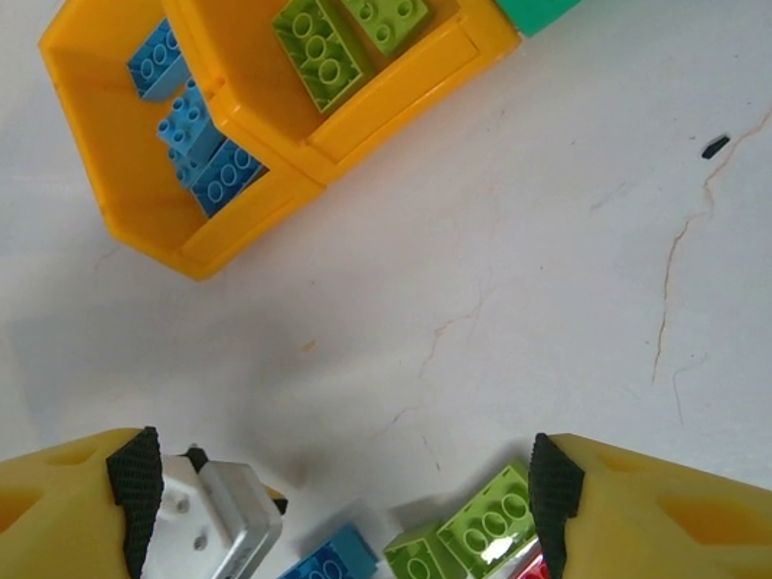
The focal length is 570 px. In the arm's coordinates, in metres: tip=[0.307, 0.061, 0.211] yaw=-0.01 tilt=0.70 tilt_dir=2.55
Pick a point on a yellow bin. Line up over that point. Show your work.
Yellow bin: at (95, 124)
Where the gripper would land: (596, 292)
Offset right in the image ≈ -0.284 m
Offset up in the image ≈ 0.087 m
Image right, in the arm's axes = (cos(yaw), sin(yaw)) = (cos(-0.01), sin(-0.01)) = (1.000, -0.010)
Image up, in the arm's axes = (-sin(yaw), cos(yaw)) = (0.010, 1.000)
Move = offset right · image right + offset up · image up = -0.284 · (1.000, -0.010) + 0.087 · (0.010, 1.000) = (-0.283, 0.090) m
Goal = tip + move = (0.307, 0.061) + (-0.283, 0.090) = (0.024, 0.151) m
Length of the move = √((-0.283)² + 0.090²) = 0.297 m
Lined up already (within 0.02 m)? 0.297 ≥ 0.02, so no
